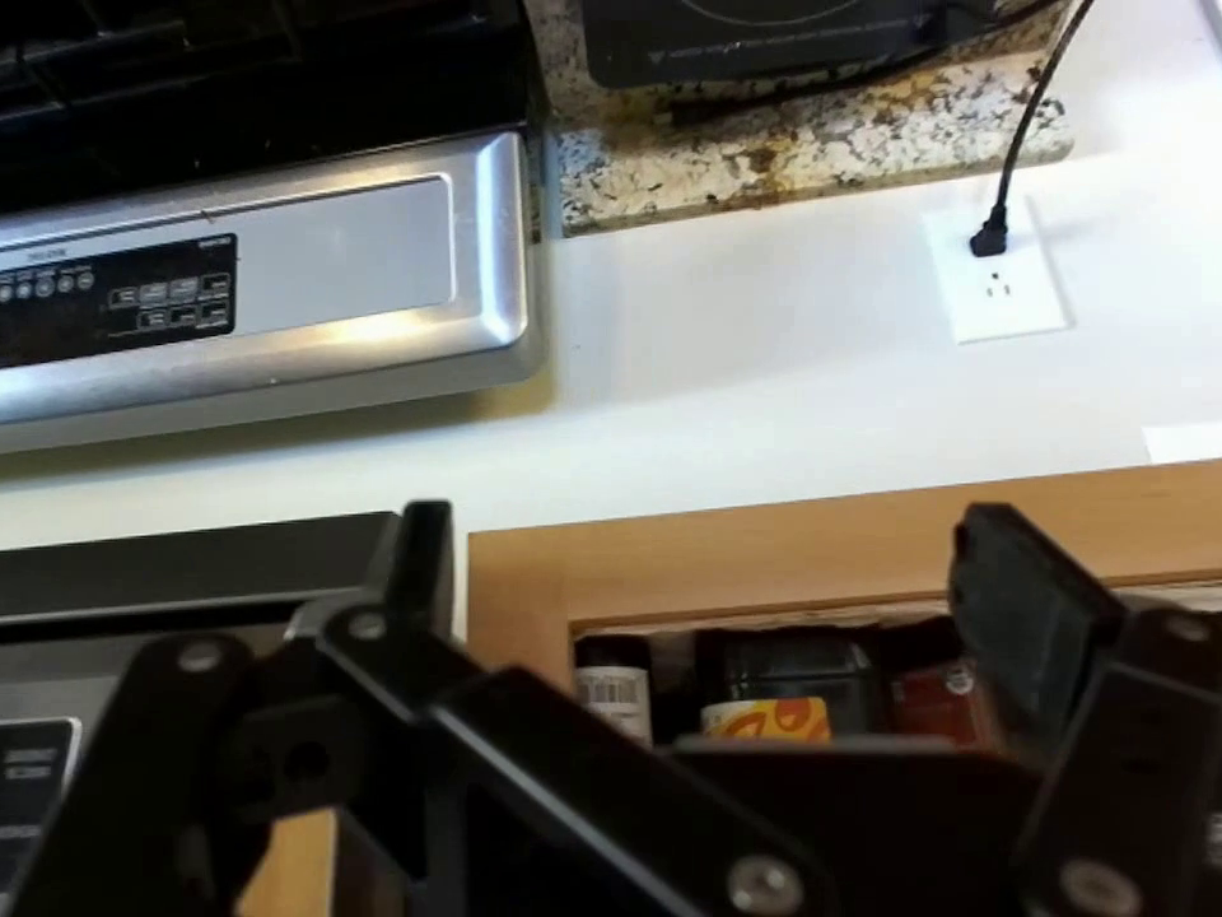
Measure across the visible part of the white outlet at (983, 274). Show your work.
True size ≈ 8.0 cm
Opposite edges: (940, 286), (1045, 258)
Apparent size = √((1045 - 940)² + (286 - 258)²) = 109 px
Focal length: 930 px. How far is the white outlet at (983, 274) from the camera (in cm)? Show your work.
Depth = focal length × true size / apparent size = 930 × 8.0 / 109 = 68.3 cm
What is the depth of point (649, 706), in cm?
40.7
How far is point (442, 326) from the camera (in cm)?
64.4
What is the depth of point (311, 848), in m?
0.259
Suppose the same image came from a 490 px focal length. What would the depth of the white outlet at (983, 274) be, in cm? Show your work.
Depth = focal length × true size / apparent size = 490 × 8.0 / 109 = 36.0 cm
